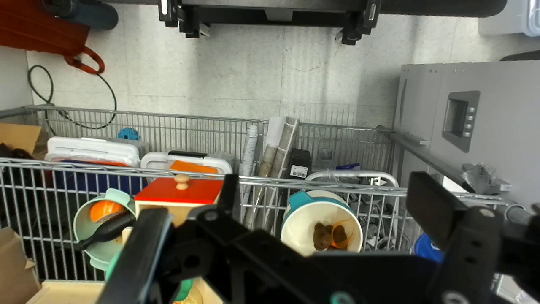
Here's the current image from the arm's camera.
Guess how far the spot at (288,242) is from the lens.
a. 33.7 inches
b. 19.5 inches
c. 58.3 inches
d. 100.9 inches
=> b
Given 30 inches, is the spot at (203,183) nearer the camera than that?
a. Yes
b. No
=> a
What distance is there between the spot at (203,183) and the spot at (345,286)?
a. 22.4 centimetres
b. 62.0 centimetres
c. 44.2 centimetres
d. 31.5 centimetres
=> c
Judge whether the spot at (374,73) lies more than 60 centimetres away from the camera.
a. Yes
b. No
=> a
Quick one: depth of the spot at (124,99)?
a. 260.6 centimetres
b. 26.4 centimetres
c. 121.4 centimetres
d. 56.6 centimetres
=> c
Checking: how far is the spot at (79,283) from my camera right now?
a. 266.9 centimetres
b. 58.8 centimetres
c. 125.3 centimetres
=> b
